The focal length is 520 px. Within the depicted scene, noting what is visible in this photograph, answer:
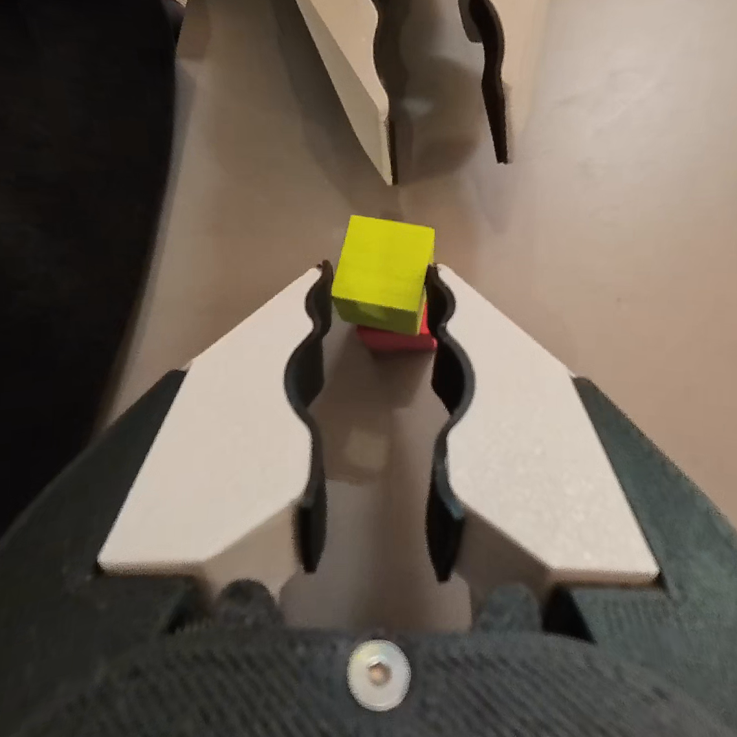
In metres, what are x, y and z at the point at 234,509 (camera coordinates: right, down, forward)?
(-0.018, 0.018, 0.073)

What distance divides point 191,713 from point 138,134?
0.23m

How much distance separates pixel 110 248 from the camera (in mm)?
205

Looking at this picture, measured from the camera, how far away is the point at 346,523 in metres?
0.19

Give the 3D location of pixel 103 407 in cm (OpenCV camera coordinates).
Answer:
(-10.5, 1.3, 21.3)

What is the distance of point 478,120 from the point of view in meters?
0.21

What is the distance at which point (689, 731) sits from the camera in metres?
0.05

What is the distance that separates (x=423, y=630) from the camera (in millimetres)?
177

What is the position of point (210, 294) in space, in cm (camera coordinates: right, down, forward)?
(-6.5, -3.2, 21.5)

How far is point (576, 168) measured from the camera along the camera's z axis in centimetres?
19.8

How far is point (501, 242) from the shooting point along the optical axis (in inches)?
7.78

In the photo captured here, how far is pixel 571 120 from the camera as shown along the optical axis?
20.2cm

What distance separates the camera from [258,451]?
8.0cm
